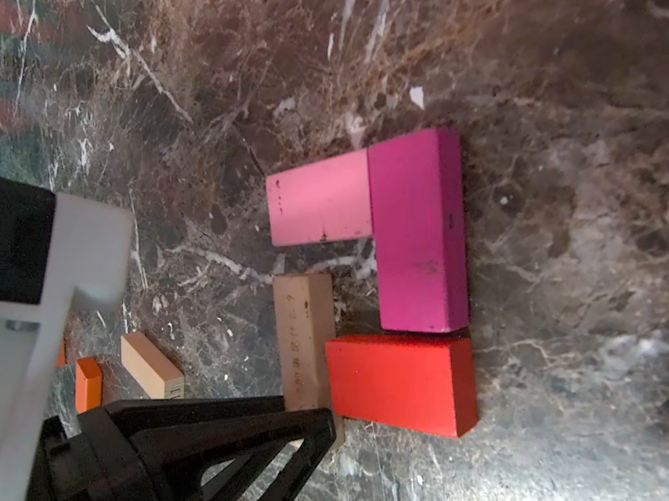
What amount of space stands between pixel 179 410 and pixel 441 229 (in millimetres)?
124

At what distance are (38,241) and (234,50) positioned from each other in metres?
0.14

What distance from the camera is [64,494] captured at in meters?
0.12

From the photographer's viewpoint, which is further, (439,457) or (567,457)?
(439,457)

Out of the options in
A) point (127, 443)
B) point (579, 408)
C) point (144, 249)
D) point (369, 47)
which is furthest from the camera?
point (144, 249)

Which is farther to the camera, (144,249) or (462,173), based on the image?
(144,249)

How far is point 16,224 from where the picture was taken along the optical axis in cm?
12.5

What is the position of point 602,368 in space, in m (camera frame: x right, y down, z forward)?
(0.077, 0.031, 0.113)

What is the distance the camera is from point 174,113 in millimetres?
287

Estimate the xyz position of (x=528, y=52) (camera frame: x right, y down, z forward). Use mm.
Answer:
(57, -53, 127)

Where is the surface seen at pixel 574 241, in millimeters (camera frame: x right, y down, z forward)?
(69, -2, 118)

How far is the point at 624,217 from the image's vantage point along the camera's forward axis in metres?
0.11

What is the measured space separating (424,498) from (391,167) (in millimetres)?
121

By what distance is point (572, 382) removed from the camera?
0.12 m

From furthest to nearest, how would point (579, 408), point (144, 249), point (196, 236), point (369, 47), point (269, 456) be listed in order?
point (144, 249) > point (196, 236) > point (269, 456) > point (369, 47) > point (579, 408)

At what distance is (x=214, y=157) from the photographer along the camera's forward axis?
25.8 centimetres

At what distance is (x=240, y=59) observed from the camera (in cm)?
23.2

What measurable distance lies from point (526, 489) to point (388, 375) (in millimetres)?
59

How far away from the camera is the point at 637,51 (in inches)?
4.21

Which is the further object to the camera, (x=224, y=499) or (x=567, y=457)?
(x=224, y=499)

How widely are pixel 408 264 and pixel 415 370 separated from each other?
0.03 m

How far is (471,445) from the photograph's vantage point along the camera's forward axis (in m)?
0.14

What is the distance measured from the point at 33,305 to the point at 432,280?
0.11m
